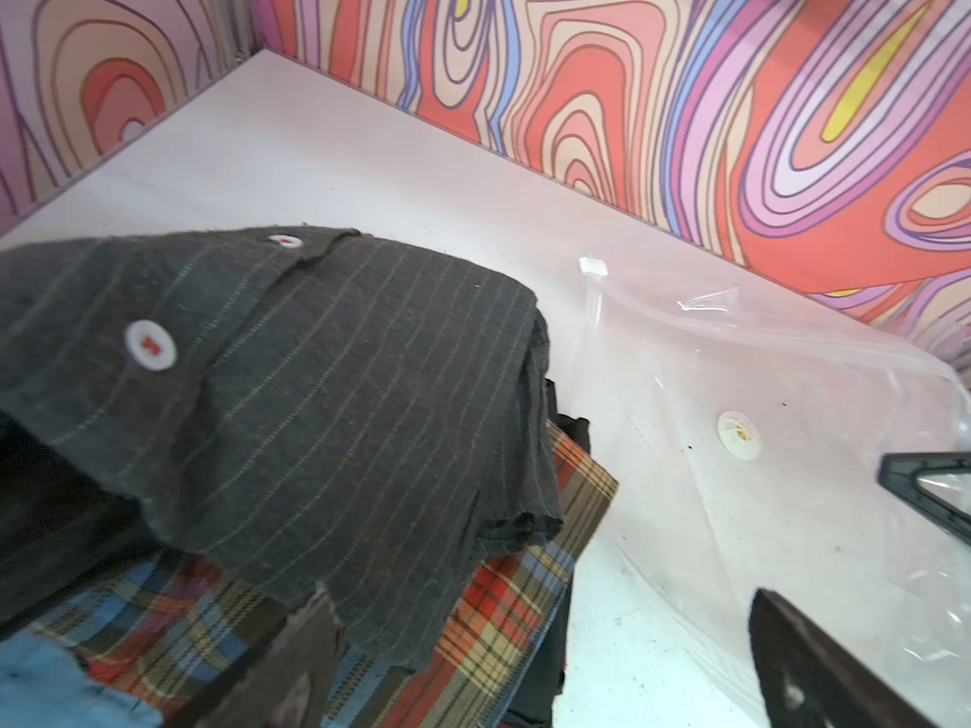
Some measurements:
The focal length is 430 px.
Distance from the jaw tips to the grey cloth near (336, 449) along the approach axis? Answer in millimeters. Around 55 millimeters.
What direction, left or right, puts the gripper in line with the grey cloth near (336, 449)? Left.
